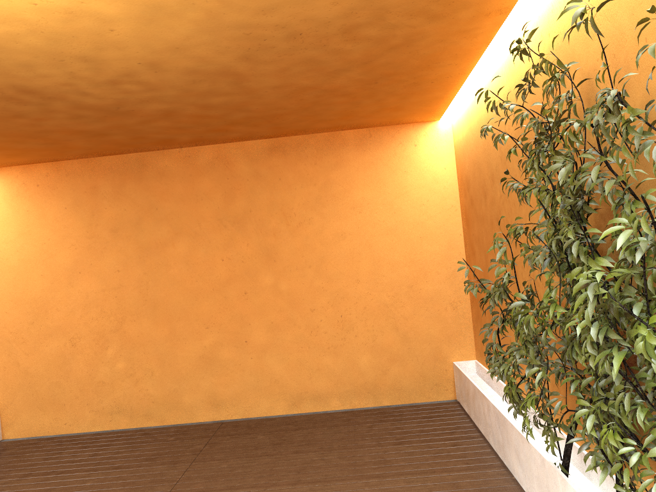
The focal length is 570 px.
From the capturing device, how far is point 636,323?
72.0 inches

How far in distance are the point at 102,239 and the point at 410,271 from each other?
3395 millimetres

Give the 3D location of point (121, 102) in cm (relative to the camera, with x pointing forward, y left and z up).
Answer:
(442, 161, 111)

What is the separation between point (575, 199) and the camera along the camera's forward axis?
7.52 feet

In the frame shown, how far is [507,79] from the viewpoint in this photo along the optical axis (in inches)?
158

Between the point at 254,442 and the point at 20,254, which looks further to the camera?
the point at 20,254

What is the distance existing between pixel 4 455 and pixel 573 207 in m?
5.83

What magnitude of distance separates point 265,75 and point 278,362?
3.23 metres

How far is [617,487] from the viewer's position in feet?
7.00

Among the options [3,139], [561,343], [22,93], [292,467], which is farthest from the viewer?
[3,139]

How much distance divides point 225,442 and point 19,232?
3.30 m

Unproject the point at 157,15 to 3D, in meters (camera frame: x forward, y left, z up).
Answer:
(2.98, 0.90, 1.21)

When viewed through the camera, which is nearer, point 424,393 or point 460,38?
point 460,38

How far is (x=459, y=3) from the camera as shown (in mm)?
3211

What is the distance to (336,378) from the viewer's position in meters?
6.13

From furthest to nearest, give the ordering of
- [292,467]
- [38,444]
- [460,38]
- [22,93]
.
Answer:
[38,444], [292,467], [22,93], [460,38]

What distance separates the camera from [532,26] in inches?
135

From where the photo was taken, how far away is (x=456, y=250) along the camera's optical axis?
6104 mm

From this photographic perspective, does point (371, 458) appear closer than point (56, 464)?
Yes

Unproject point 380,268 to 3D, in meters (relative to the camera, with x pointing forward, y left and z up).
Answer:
(6.13, -0.56, -0.25)

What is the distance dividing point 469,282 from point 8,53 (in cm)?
300

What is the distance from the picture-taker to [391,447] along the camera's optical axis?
4.75 metres

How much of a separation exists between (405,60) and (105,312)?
4237mm
